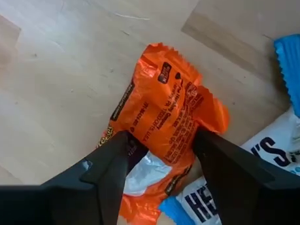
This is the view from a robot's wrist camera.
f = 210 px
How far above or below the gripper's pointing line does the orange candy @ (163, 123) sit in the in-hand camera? up by 16 mm
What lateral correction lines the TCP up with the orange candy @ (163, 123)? left by 4 mm
